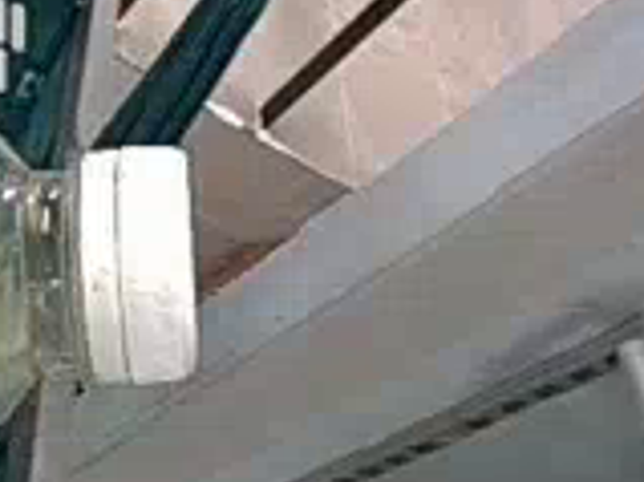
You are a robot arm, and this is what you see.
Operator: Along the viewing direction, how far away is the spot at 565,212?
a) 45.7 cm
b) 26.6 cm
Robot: b)
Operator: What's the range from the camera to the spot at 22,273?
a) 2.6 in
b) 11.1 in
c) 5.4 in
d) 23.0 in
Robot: c)
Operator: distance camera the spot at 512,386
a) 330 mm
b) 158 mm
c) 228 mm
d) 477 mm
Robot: a)
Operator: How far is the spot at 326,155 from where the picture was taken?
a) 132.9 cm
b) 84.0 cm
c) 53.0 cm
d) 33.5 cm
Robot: a)
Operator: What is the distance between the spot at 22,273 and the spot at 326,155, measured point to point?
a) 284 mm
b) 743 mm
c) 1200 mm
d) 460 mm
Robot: c)
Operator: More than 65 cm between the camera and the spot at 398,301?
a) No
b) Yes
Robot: a)
